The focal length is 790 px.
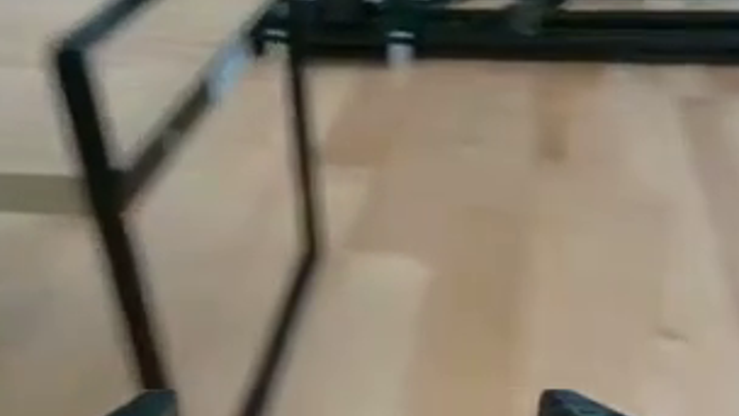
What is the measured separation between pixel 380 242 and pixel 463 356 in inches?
4.09

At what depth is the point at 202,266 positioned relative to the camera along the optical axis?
0.423 metres

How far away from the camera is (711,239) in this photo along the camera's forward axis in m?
0.439

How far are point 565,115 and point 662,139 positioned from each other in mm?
68

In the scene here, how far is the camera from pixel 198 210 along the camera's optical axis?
479 millimetres

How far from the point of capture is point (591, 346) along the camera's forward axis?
1.186ft

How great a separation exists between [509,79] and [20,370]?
44.1 cm

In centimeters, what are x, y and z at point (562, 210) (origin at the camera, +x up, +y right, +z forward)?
(-0.3, 10.8, 47.0)

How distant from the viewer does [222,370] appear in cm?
34.7

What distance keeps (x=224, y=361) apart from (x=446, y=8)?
453 mm

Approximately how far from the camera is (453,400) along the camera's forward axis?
0.332m

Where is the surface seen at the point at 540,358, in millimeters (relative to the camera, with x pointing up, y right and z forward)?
(-67, 74, 355)

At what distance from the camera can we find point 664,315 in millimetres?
383

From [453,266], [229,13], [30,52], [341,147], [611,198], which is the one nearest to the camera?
[30,52]

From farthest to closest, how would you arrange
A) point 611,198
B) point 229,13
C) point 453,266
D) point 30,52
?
1. point 611,198
2. point 453,266
3. point 229,13
4. point 30,52

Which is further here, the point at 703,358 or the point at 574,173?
the point at 574,173

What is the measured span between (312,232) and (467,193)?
0.113 m

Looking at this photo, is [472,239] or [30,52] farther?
[472,239]

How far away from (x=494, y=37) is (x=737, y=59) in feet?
0.600

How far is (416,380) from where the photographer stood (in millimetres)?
341

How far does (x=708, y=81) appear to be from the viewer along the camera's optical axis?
2.077 feet

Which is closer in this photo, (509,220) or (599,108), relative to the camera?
(509,220)

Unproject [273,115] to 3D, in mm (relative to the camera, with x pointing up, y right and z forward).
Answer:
(69, -75, 603)
